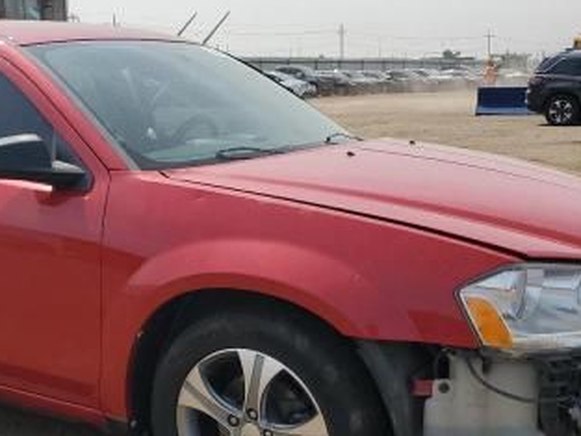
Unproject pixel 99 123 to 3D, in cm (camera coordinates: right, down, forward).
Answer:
(-67, -33, 341)

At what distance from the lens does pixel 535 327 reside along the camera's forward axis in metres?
2.75

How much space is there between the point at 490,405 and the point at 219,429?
84 centimetres

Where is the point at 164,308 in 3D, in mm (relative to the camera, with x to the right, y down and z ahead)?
(-402, 290, 3116)

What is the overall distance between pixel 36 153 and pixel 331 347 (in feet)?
3.84

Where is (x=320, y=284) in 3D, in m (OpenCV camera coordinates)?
(0.08, 0.19, 2.83)

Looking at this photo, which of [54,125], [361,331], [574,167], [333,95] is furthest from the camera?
[333,95]

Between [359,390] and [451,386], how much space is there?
0.26m

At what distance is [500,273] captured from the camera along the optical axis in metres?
2.75

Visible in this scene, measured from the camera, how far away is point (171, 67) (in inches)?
161

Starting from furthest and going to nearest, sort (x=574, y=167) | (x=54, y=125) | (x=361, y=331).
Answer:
(x=574, y=167) > (x=54, y=125) > (x=361, y=331)

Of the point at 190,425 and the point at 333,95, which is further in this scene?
the point at 333,95

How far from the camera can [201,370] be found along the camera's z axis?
3033 millimetres

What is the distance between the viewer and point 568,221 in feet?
9.98

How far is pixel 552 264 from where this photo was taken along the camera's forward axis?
2806 mm

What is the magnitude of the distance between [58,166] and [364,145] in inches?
52.7

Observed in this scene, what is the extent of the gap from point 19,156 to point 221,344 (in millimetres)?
910

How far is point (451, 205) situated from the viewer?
3.06 metres

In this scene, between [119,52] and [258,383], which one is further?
[119,52]

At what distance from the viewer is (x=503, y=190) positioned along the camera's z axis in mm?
3311

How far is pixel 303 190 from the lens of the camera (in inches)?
122

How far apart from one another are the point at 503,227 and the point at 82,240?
1.32m

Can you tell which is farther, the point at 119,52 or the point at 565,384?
the point at 119,52
